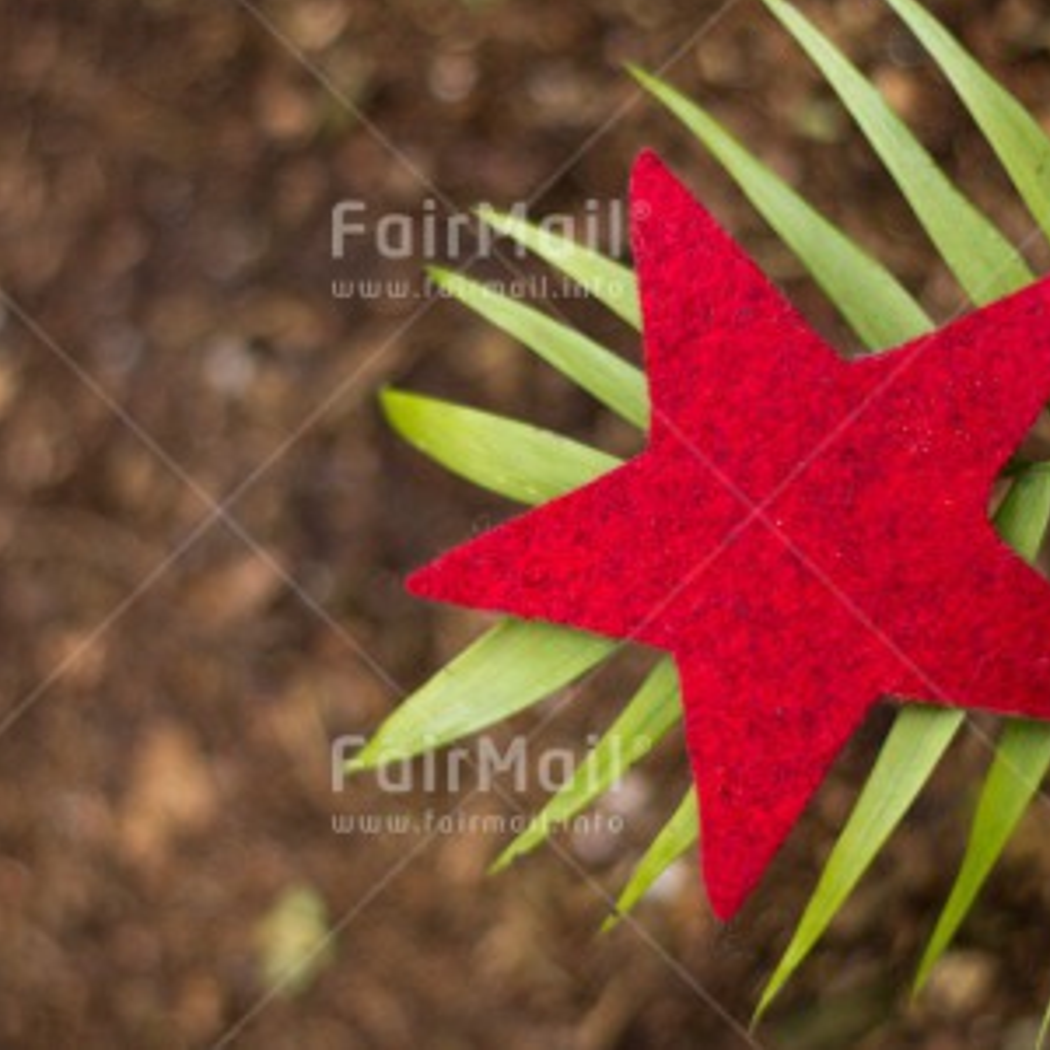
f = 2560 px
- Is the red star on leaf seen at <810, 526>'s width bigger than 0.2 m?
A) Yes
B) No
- B)
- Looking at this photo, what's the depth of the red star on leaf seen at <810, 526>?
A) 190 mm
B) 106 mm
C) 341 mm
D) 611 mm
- C)
